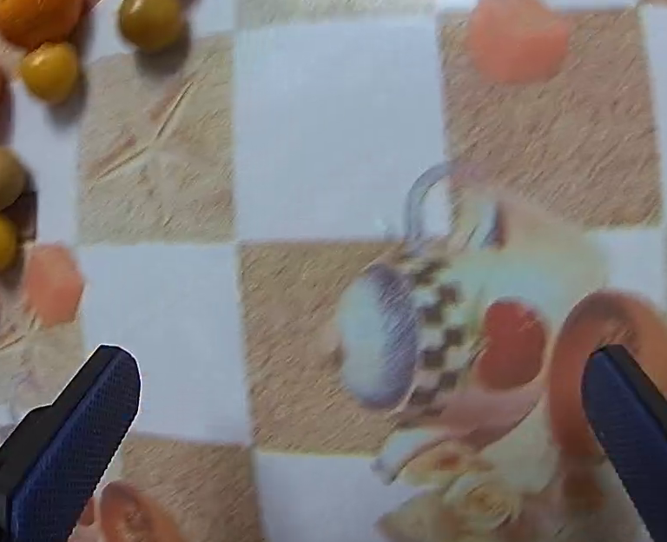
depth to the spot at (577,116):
5.3 in.
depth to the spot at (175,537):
7.0 in.
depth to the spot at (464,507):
6.0 in.
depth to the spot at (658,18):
4.9 in.
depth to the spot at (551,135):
5.4 in.
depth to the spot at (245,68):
6.1 in.
